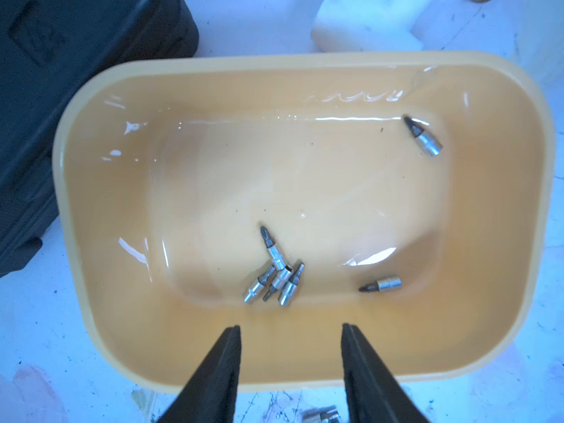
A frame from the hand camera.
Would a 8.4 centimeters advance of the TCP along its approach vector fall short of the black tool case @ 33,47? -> no
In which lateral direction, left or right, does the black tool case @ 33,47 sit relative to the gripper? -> left
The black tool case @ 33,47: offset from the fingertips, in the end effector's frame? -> left: 11.5 centimeters / up: 9.9 centimeters / forward: 6.1 centimeters
